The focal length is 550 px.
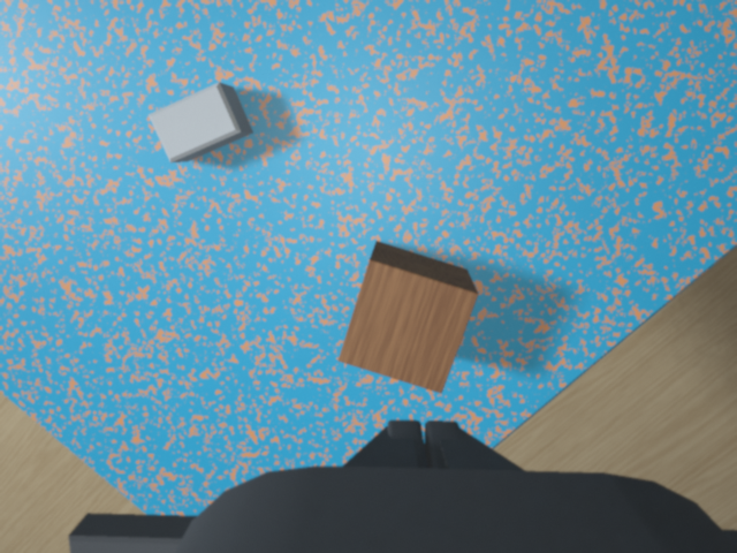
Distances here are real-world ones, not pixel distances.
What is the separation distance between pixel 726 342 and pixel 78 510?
1.335 metres

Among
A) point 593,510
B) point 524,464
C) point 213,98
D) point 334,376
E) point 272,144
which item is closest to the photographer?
point 593,510

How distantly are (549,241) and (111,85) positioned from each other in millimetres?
195

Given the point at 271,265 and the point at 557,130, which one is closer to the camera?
the point at 557,130

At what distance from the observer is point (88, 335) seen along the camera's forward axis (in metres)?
0.256

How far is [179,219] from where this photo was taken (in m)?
0.239

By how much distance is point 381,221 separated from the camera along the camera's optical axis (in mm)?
233

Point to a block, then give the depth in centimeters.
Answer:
[409, 317], 19.9 centimeters

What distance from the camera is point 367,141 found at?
22.6 centimetres

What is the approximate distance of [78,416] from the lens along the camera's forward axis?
26.6 centimetres

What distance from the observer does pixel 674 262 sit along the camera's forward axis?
22.8cm

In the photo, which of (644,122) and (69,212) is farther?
(69,212)

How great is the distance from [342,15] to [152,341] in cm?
16.6

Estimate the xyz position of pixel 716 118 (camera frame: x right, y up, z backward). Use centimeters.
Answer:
(13.7, 6.2, -21.4)

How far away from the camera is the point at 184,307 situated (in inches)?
9.79

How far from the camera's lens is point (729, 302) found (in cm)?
96.4

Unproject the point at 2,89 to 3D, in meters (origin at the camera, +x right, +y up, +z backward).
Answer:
(-0.155, 0.080, -0.232)

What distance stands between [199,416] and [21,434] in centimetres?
111.7
